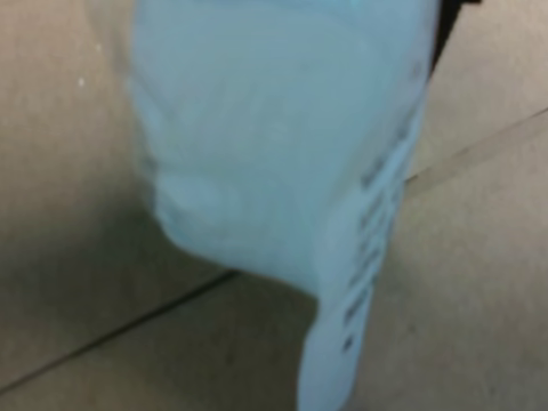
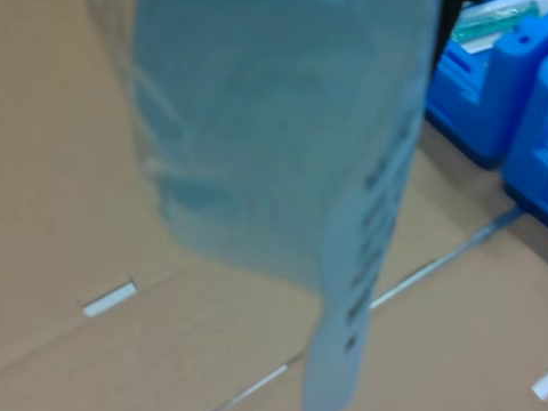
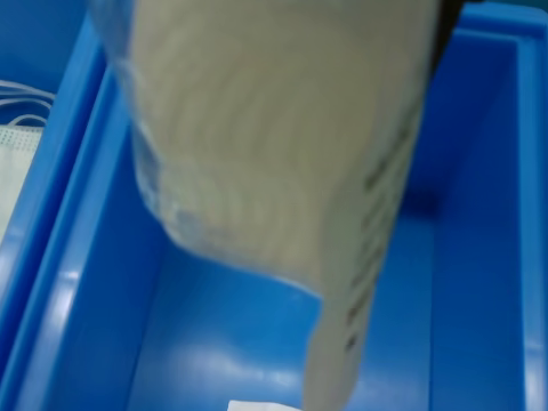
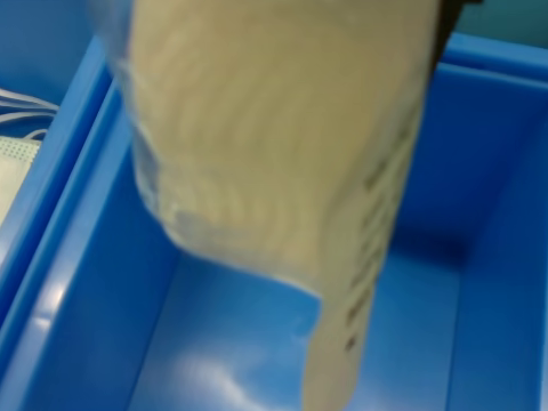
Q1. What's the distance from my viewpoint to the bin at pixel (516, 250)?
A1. About 25.1cm

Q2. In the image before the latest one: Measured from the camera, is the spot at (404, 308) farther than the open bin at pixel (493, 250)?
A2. Yes

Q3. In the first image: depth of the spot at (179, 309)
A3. About 10.0cm

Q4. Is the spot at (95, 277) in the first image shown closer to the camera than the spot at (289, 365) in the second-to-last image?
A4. Yes

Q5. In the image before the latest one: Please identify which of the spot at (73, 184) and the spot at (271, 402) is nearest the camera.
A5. The spot at (73, 184)

